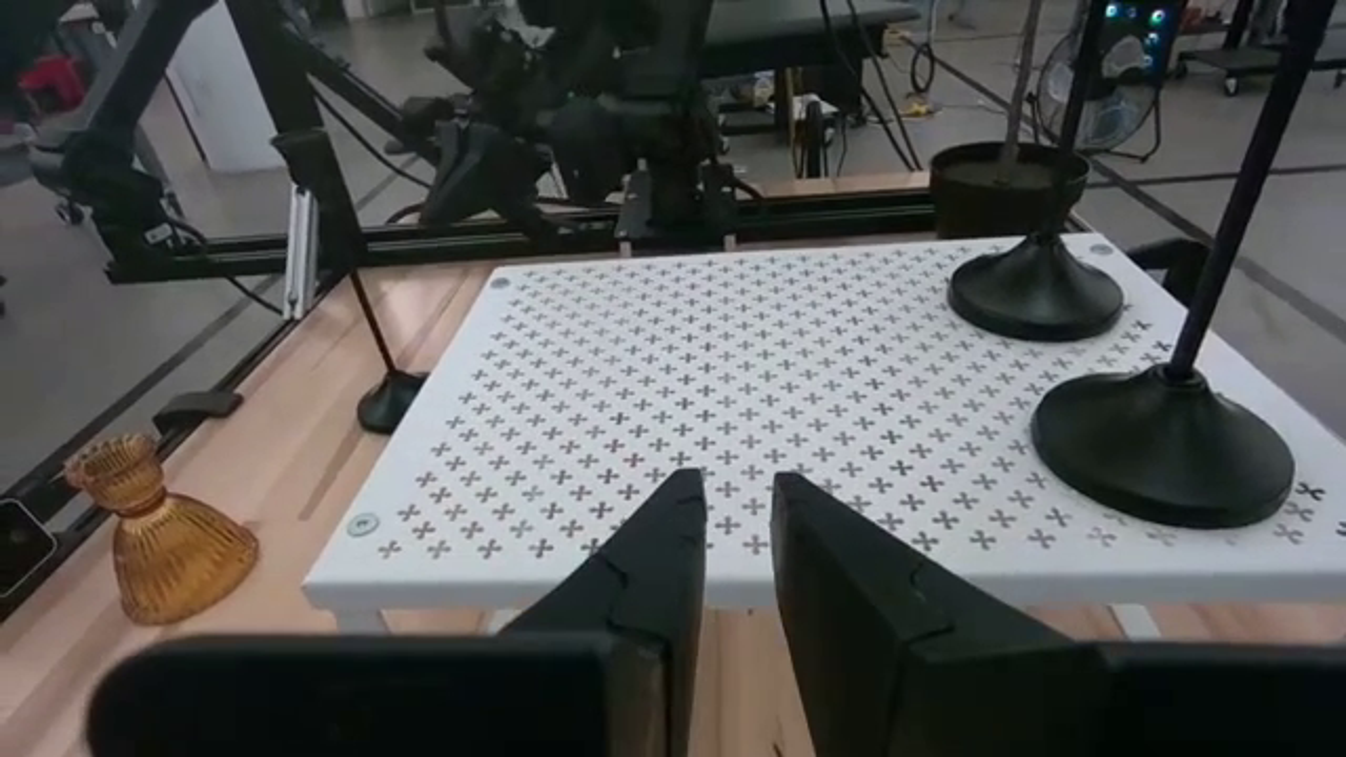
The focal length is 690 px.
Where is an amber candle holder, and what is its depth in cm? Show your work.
Location: (184, 554)
Endpoints: (130, 436), (205, 608)
Span in the image = √((205 − 130)² + (608 − 436)²) = 188 px
Physical span ≈ 9.9 cm
Depth = focal length × physical span ÷ span in the image = 690 × 9.9 ÷ 188 = 36.3 cm
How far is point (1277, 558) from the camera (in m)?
0.178
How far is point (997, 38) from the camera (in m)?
4.752
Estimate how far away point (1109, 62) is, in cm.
306.9
